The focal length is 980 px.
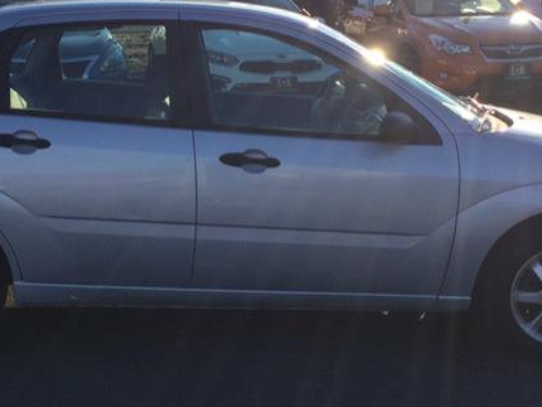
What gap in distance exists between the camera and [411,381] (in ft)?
14.5

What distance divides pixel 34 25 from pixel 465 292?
93.5 inches

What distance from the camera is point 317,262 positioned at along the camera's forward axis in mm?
4463

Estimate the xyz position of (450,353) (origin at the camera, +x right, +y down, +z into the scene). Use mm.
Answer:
(863, 721, 4755)

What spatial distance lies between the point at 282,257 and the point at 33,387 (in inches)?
49.0

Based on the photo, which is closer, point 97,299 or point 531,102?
point 97,299

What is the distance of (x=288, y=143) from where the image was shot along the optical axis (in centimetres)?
443

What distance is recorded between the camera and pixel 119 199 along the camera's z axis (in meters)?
4.37

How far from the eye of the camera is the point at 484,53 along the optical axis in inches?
474

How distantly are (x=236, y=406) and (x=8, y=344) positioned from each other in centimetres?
134

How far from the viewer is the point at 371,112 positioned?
4.65m

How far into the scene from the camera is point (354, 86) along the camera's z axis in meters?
4.69

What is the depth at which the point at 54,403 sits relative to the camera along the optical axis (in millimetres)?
4150

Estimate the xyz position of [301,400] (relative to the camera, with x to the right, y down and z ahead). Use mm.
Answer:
(131, 838, 4206)

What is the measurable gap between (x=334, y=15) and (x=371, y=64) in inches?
577

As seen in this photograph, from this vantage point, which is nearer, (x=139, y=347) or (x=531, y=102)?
(x=139, y=347)

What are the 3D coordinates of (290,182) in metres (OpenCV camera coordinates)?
(0.09, -0.10, 4.39)

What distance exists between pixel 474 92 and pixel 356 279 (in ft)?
27.0

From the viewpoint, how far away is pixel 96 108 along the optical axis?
178 inches

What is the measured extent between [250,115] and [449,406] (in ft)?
5.16
